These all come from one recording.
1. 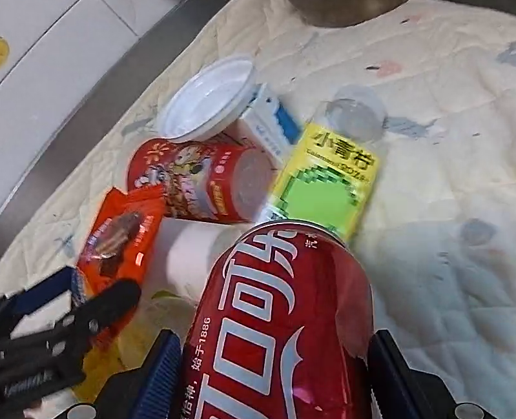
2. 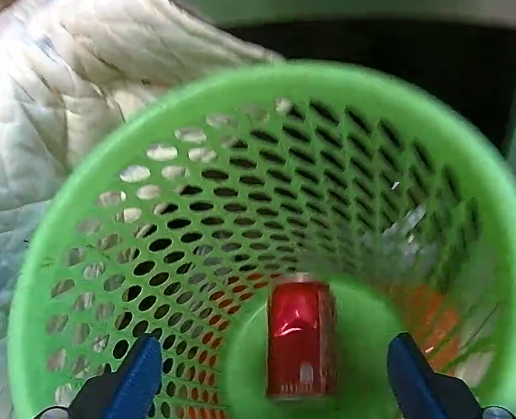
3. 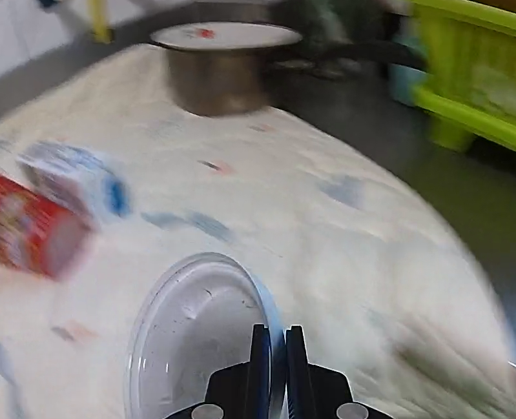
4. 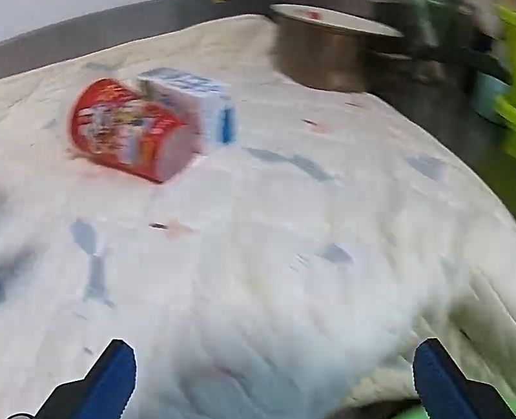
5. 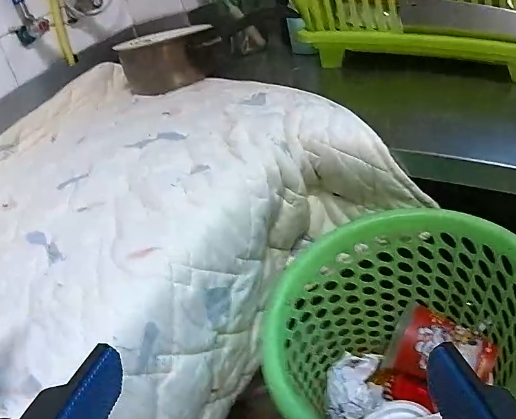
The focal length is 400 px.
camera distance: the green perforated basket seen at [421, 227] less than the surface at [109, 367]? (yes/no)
No

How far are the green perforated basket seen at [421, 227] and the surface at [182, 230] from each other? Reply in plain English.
Straight line: 238 millimeters.

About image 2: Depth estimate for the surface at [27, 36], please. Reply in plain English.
Depth: 267 millimeters.

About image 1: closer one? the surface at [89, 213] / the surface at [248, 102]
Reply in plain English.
the surface at [248, 102]

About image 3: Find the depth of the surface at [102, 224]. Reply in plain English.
It's about 339 millimeters away.

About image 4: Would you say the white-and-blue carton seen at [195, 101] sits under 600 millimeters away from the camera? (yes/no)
Yes

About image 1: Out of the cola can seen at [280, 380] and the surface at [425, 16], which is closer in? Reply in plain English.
Should be the cola can seen at [280, 380].

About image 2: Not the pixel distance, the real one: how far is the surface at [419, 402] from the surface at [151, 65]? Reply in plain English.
That's roughly 267 millimeters.

